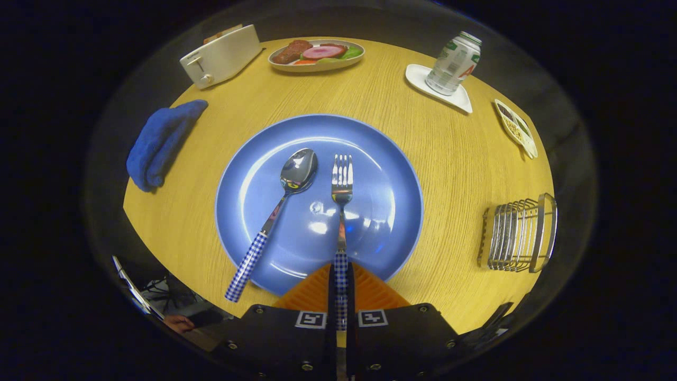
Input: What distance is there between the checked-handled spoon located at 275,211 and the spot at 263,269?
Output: 6.9 cm
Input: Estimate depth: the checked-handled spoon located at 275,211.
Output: 16.2 cm
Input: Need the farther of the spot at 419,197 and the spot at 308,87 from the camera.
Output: the spot at 308,87
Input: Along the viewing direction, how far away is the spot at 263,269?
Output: 14.6 cm
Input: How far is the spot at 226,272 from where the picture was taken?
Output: 15.5 cm
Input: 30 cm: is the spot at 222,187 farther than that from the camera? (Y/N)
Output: N
